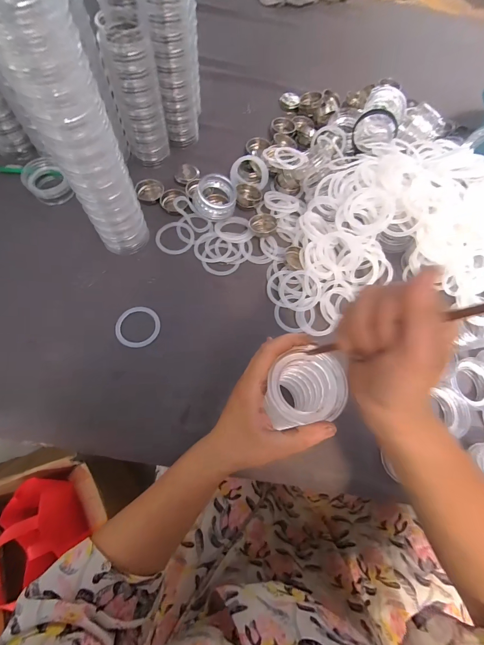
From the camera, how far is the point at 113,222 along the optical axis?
1.335 ft

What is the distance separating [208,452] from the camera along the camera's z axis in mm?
259

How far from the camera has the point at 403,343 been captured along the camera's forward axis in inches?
6.70

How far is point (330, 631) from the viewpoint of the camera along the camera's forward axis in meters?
0.270

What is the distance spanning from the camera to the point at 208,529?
0.418m

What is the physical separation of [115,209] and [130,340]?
0.173 metres

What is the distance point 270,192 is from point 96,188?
0.280 metres

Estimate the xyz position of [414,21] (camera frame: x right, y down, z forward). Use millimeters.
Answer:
(435, -761, 748)

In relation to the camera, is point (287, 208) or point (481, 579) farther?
point (287, 208)

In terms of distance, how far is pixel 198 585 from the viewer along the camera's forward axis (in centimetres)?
37.4

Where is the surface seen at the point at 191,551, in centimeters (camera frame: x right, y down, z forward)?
(-7.0, 31.6, 40.8)

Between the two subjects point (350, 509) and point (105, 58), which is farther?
point (350, 509)

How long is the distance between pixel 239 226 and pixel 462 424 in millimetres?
413

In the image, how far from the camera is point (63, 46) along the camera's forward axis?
9.32 inches

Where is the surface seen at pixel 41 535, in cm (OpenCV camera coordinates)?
(-43.0, 45.8, 63.6)

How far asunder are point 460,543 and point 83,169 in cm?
47.7

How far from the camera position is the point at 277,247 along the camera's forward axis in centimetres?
46.6

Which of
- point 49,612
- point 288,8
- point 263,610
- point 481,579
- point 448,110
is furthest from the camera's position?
point 448,110

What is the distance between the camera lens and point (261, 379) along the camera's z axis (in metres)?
0.247

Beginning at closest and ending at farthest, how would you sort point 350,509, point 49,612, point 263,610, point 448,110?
point 49,612 < point 263,610 < point 350,509 < point 448,110

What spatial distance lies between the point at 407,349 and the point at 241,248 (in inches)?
13.20

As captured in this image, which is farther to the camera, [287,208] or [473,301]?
[287,208]

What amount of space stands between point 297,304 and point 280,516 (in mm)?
361
